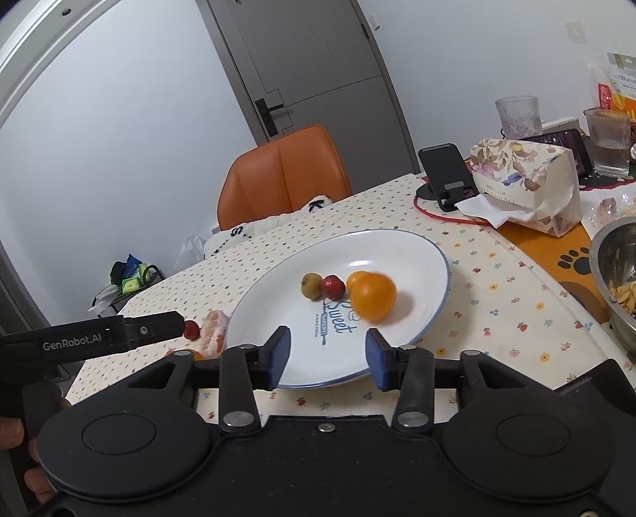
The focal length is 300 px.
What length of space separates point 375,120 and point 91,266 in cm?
230.4

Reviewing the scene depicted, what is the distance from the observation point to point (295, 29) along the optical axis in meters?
1.325

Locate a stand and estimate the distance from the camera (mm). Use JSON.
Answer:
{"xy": [447, 175], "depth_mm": 397}

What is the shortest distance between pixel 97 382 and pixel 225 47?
1.755 m

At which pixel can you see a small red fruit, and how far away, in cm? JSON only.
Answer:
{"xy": [333, 287], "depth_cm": 28.9}

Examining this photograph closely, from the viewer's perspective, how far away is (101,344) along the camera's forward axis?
125mm

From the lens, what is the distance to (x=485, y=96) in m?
0.810

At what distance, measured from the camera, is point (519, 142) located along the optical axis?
267mm

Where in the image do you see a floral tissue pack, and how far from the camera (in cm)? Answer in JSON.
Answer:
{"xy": [525, 183], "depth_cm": 24.4}

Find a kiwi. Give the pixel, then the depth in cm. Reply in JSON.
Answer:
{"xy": [311, 285], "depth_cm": 30.3}

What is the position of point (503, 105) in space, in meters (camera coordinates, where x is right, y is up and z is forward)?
(0.273, 0.241, 0.351)

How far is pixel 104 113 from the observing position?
1342 millimetres

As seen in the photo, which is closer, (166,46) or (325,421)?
(325,421)

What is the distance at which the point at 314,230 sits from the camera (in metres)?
0.504

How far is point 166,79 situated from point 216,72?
0.327 meters

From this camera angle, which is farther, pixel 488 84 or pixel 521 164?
pixel 488 84

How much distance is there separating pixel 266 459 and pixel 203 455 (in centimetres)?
1.2

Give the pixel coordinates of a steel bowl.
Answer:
(616,278)

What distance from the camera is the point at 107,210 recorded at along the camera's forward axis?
1627mm

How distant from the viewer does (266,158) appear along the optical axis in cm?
89.1

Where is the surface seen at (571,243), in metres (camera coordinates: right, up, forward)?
(0.252, 0.019, 0.229)

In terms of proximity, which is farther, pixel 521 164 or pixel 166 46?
pixel 166 46

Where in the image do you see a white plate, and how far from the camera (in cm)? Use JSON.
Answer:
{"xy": [421, 255], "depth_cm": 26.4}
